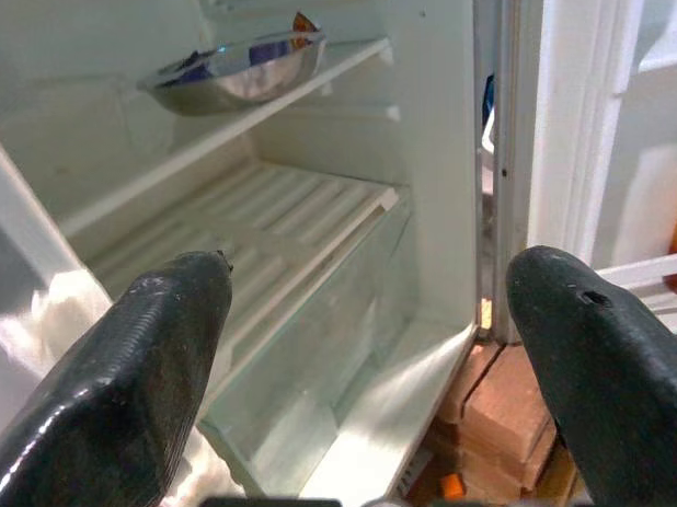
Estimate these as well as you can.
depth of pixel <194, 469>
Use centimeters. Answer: 23.7 centimeters
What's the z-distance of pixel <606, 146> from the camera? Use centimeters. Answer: 39.0 centimeters
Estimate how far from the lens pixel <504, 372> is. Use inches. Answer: 26.2 inches
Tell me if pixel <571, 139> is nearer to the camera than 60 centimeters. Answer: Yes
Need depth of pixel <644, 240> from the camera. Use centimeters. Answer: 55.5 centimeters
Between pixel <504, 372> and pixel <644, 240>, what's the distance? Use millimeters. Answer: 263 millimeters
